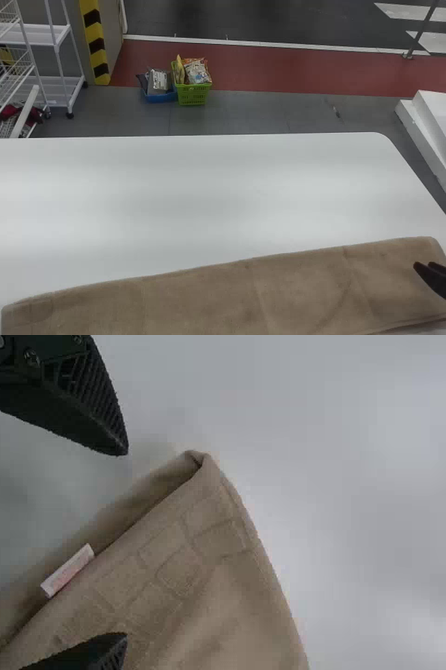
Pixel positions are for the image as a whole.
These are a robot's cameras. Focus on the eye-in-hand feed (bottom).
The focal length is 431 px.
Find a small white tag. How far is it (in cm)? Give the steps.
Location: (68, 570)
Opposite edges: (44, 591), (92, 550)
Size in pixels = √((92 − 44)² + (591 − 550)²) = 63 px
Physical size ≈ 3.0 cm
Distance from the camera = focal length × physical size ÷ size in pixels = 431 × 3.0 ÷ 63 = 20.5 cm
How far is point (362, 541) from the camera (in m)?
0.46
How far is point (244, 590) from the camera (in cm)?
30.9
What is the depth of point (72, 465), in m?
0.21
